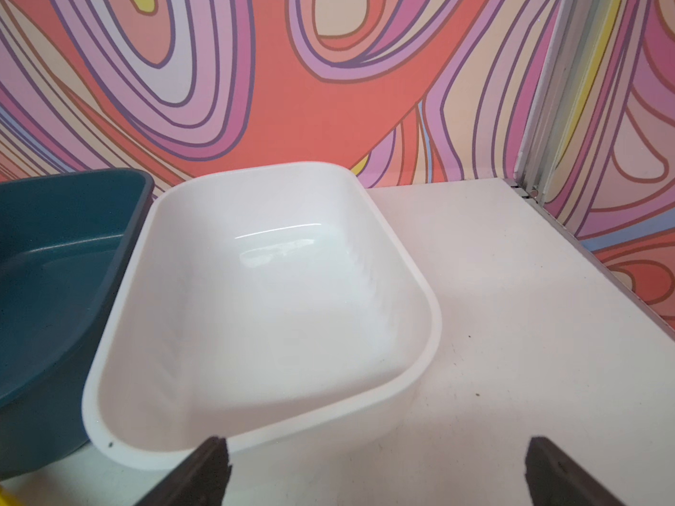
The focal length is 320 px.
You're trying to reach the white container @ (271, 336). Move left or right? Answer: left
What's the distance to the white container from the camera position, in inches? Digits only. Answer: 9.1
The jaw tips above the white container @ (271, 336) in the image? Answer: no
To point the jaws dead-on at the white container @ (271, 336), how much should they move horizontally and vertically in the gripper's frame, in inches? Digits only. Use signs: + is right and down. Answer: -2.8, 2.2
